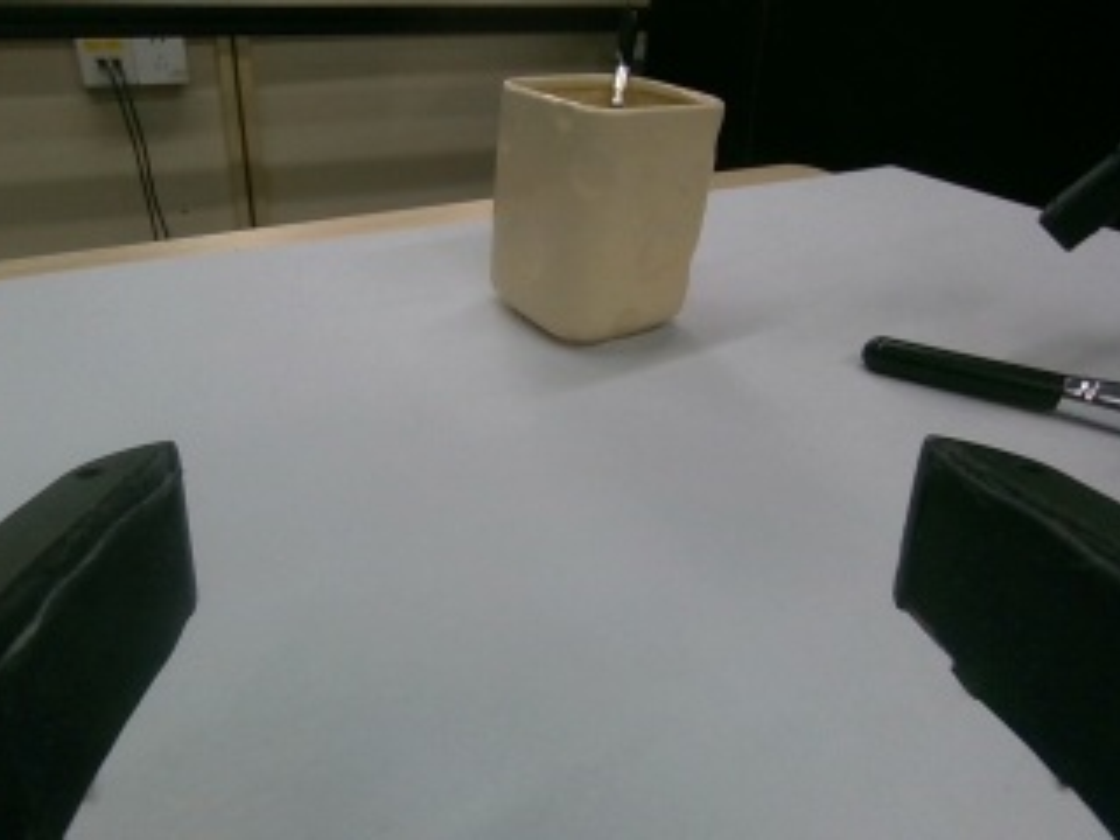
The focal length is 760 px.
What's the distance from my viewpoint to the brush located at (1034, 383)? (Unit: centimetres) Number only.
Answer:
32.6
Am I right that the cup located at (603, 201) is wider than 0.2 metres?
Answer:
no
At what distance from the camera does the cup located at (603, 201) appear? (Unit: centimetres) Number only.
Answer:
31.9
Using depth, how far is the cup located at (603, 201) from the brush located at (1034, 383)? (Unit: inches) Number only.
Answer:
8.0
